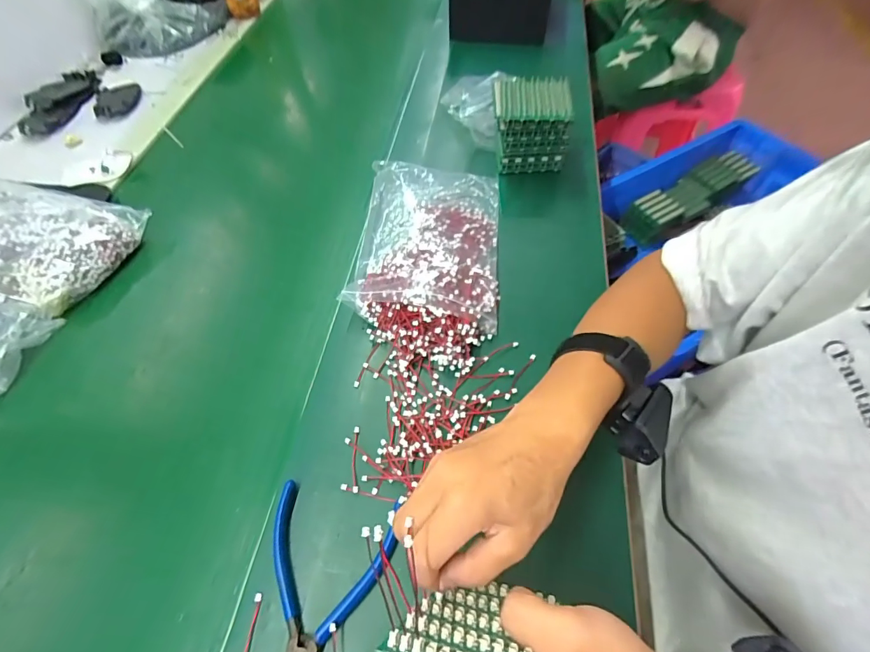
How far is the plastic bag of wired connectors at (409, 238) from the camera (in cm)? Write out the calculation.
Opposite edges: (378, 164), (494, 333)
Actual span ≈ 24.0 cm
Span in the image = sqrt((494 - 378)^2 + (333 - 164)^2) = 205 px
Focal length ≈ 420 px
Distance from the camera = focal length * actual span / span in the image = 420 * 24.0 / 205 = 49.2 cm
